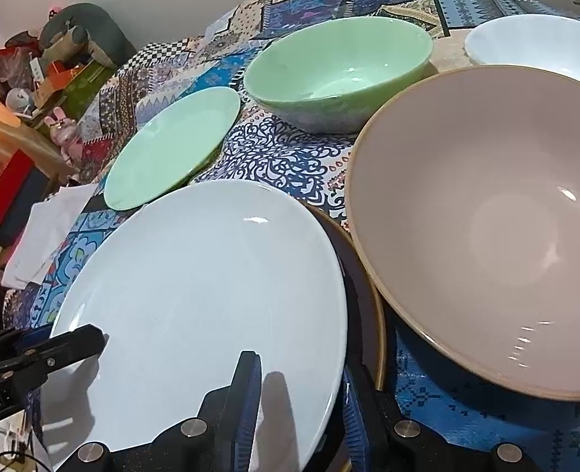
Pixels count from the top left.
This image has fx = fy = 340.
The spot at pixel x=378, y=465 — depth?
2.5 inches

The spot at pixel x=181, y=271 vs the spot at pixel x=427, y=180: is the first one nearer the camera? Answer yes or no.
No

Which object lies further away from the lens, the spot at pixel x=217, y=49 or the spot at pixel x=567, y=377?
The spot at pixel x=217, y=49

